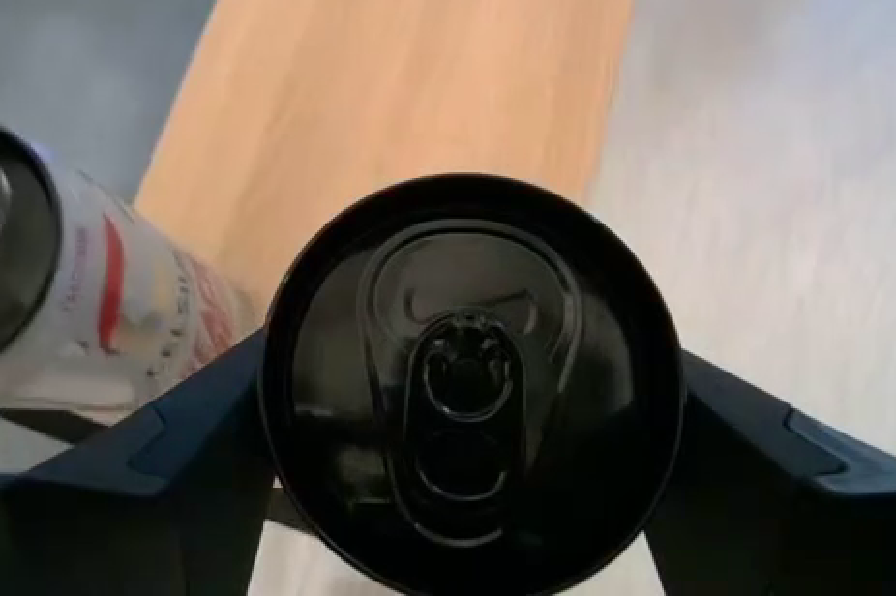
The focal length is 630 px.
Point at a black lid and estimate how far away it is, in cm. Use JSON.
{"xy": [475, 382], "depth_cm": 7.9}
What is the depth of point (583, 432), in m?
0.079
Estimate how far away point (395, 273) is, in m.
0.086
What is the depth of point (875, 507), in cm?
5.3
